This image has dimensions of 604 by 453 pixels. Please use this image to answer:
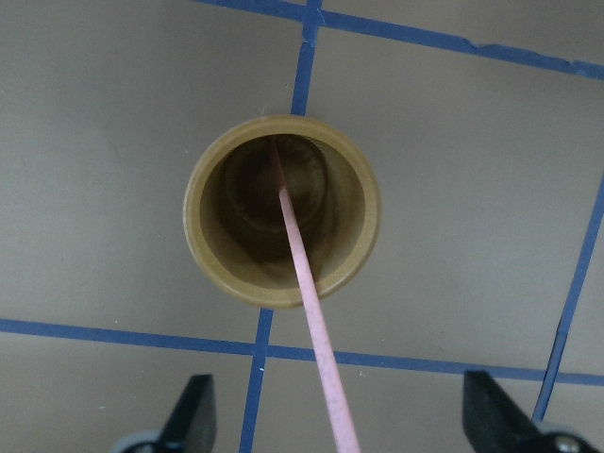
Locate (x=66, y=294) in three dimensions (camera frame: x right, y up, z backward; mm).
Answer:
(-167, -48, -308)

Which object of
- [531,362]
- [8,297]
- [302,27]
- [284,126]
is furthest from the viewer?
[531,362]

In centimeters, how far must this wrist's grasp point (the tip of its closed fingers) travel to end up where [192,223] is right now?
8.6

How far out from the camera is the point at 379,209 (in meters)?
0.19

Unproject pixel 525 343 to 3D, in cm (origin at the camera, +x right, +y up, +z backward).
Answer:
(17.7, -9.4, -35.0)

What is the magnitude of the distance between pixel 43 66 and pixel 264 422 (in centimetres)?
29.6

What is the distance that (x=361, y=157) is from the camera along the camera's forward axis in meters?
0.18

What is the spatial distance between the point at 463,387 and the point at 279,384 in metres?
0.23

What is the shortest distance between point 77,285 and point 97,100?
0.13 meters

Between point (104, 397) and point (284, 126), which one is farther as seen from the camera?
point (104, 397)

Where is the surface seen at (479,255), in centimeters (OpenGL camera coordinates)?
(13.2, -2.2, -32.9)

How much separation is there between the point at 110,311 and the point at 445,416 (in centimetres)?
27.4

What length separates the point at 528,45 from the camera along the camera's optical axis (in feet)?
0.98

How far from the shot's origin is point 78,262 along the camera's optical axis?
0.30m

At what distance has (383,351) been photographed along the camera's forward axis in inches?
13.39

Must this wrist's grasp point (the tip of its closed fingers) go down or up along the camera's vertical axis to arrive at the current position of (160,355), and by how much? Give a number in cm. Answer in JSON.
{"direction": "down", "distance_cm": 3.8}

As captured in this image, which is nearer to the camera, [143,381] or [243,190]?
[243,190]

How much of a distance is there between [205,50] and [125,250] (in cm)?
14.5

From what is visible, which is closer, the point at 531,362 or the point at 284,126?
the point at 284,126

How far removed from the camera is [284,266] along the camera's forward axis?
0.751 ft

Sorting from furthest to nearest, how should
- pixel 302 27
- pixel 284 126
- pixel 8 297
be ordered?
pixel 8 297
pixel 302 27
pixel 284 126

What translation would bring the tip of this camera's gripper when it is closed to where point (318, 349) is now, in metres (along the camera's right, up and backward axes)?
(-0.006, 0.013, -0.001)

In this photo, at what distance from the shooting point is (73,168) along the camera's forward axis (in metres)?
0.29

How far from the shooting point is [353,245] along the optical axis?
0.20 meters

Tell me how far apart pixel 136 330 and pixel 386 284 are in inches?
7.34

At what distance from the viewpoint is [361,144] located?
0.30 metres

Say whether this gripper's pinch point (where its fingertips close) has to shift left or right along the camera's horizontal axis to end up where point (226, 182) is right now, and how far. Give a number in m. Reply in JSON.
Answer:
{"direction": "left", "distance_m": 0.063}
